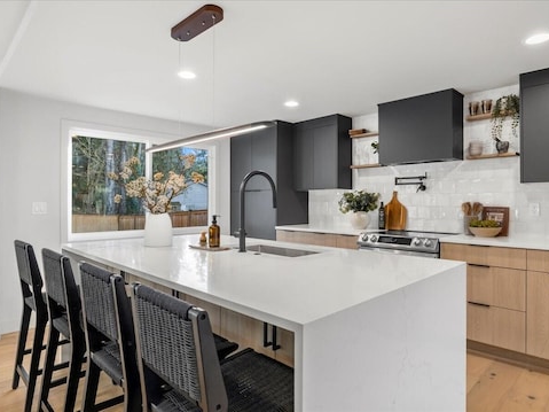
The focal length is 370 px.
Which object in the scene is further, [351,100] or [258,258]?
[351,100]

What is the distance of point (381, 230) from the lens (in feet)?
13.3

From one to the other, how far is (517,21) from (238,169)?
12.6ft

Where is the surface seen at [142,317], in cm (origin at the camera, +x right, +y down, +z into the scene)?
(-38, 33, 111)

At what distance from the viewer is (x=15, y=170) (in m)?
3.68

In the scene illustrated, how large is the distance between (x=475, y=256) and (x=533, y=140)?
102 centimetres

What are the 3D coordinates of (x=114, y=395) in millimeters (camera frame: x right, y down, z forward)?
(-1013, 1196, 2407)

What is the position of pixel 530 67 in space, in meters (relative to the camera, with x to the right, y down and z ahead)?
(1.95, -1.06, 2.79)

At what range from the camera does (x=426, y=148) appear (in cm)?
351

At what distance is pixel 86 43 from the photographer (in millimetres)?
2517

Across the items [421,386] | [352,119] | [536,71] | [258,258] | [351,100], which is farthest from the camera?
[352,119]

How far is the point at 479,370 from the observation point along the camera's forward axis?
2696 mm

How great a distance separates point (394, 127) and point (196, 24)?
2345mm

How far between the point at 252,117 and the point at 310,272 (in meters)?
3.28

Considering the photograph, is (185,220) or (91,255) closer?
(91,255)

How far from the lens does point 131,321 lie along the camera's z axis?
1296 millimetres

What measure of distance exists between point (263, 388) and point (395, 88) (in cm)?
294

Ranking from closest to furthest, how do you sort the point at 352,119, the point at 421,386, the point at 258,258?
the point at 421,386 → the point at 258,258 → the point at 352,119

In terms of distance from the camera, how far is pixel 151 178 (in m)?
4.75

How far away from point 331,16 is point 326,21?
2.3 inches

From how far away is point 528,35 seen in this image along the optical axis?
2.27 metres

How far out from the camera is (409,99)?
3652mm
